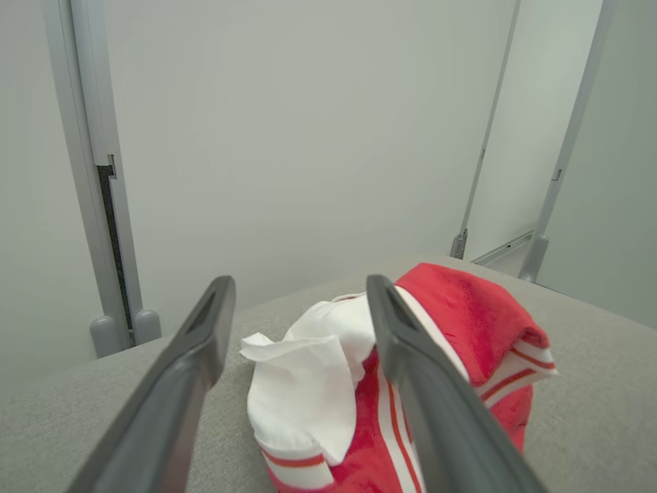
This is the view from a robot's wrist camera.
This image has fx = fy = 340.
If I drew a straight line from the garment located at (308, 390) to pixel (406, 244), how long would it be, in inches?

34.5

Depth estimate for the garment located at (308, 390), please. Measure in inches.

6.9

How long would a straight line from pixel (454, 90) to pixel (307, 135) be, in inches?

19.1

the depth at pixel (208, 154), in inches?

21.7

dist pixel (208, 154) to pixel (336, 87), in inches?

11.5

